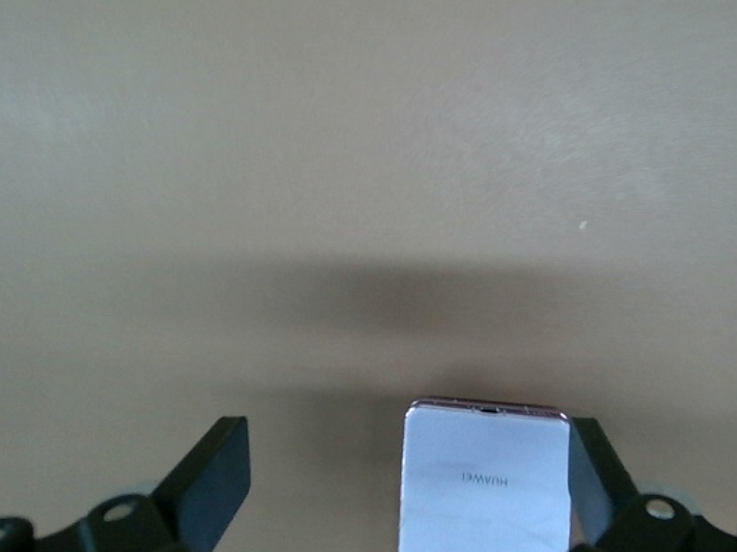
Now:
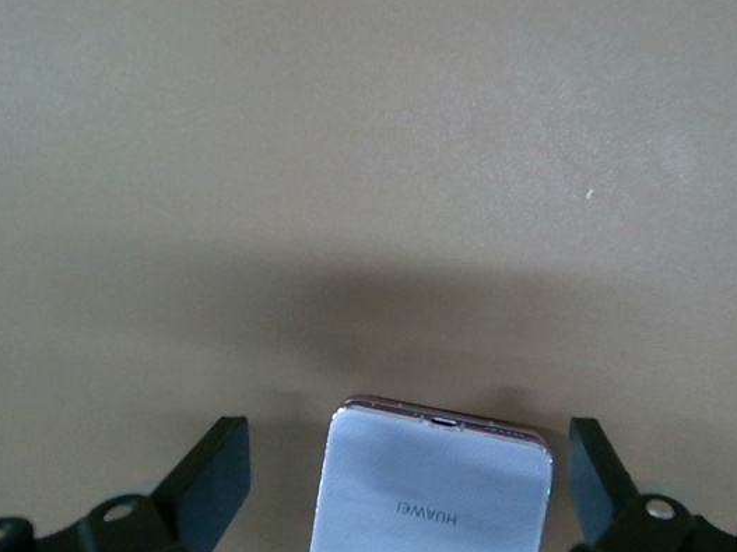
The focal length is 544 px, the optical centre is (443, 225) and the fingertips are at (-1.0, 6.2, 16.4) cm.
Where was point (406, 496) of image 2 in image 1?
[468, 468]
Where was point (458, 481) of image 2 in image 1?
[505, 453]
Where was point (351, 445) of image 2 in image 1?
[423, 434]
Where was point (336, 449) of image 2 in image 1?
[412, 438]
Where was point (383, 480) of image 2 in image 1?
[449, 457]
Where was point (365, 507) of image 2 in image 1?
[439, 479]
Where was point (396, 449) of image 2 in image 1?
[456, 434]
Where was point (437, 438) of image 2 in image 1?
[486, 423]
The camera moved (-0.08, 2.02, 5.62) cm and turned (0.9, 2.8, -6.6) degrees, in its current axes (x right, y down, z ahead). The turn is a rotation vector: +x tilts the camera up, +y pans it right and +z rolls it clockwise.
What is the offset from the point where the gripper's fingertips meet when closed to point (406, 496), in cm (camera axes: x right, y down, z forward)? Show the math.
In image 1: (468, 468)
Lens distortion: small
Without the rotation = (468, 468) rotated by (-0.9, -2.8, 6.6) degrees = (413, 478)
Parallax in y = 478 - 496 = -18 px
Pixels from centre = 478 - 225 = 253 px
Depth = (focal length * move down - pixels from centre * move ahead) / parallax = (544 * 2.02 - 253 * 5.62) / (-18) = (1098.88 - 1421.86) / (-18) = -322.98 / (-18) = 17.9 cm
Right of the camera = (x - centre x) * depth / focal length = (406 - 443) * 17.9 / 544 = -1.2 cm
Down from the camera = (y - centre y) * depth / focal length = (496 - 225) * 17.9 / 544 = 8.9 cm
Offset = (right, down, depth) - fingertips = (-1.2, 8.9, 17.9) - (-1.0, 6.2, 16.4) = (-0.2, 2.7, 1.5) cm
Is that point where the fingertips would close? no
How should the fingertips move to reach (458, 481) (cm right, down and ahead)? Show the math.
In image 1: (505, 453)
Lens distortion: small
Without the rotation = (505, 453) rotated by (-0.9, -2.8, 6.6) degrees = (451, 466)
Parallax in y = 466 - 481 = -15 px
Pixels from centre = 466 - 225 = 241 px
Depth = (focal length * move down - pixels from centre * move ahead) / parallax = (544 * 2.02 - 241 * 5.62) / (-15) = (1098.88 - 1354.42) / (-15) = -255.54 / (-15) = 17.0 cm
Right of the camera = (x - centre x) * depth / focal length = (458 - 443) * 17.0 / 544 = 0.5 cm
Down from the camera = (y - centre y) * depth / focal length = (481 - 225) * 17.0 / 544 = 8.0 cm
Offset = (right, down, depth) - fingertips = (0.5, 8.0, 17.0) - (-1.0, 6.2, 16.4) = (1.5, 1.8, 0.6) cm
Is that point where the fingertips would close? maybe
